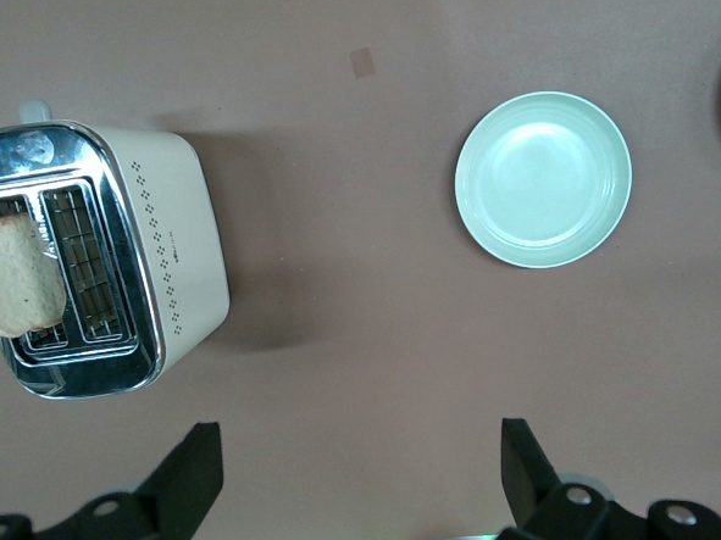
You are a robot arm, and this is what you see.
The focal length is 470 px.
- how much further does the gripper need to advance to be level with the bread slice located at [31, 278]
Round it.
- 0.25 m
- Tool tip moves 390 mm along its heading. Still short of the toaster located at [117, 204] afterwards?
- no
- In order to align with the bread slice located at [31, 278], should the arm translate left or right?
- left
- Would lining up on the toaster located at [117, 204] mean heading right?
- no
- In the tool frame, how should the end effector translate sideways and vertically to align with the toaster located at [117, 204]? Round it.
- 0.23 m left; 0.08 m up
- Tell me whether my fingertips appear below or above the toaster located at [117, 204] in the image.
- below
